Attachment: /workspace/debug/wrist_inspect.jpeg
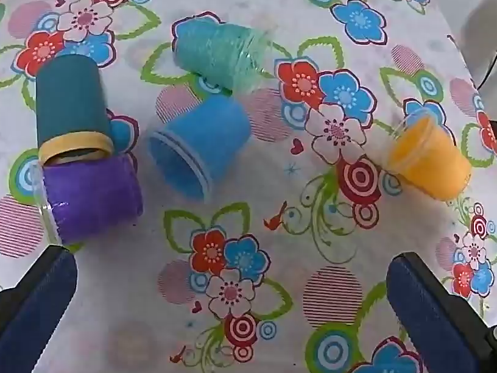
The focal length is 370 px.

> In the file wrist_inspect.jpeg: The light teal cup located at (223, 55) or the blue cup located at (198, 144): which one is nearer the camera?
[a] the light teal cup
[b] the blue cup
[b]
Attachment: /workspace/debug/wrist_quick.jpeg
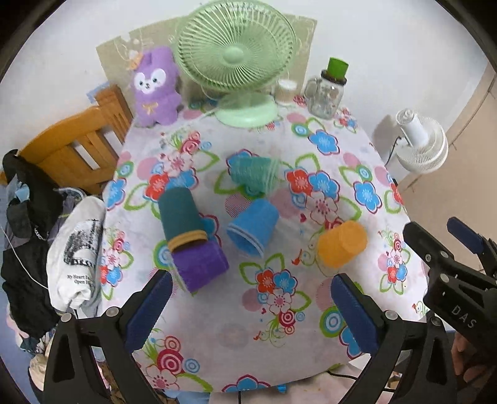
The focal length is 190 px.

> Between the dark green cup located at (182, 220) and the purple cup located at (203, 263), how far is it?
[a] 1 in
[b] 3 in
[b]
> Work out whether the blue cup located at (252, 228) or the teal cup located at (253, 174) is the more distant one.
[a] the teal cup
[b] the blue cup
[a]
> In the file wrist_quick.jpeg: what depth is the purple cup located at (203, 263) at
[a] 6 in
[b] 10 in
[b]
